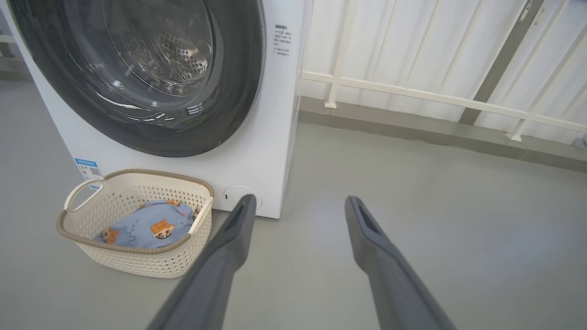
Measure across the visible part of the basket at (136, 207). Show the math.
Actual span ≈ 24.1 cm
Endpoints: (124, 271), (144, 170)
Span in pixels = sqrt((144 - 124)^2 + (271 - 170)^2) = 103 px
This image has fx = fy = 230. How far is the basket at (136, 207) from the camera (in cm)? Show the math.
Depth = focal length * actual span / span in pixels = 230 * 24.1 / 103 = 53.8 cm
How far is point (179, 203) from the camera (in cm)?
58.5
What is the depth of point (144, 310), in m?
0.43
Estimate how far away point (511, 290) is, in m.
0.54
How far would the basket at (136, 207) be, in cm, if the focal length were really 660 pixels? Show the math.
Depth = focal length * actual span / span in pixels = 660 * 24.1 / 103 = 154.4 cm
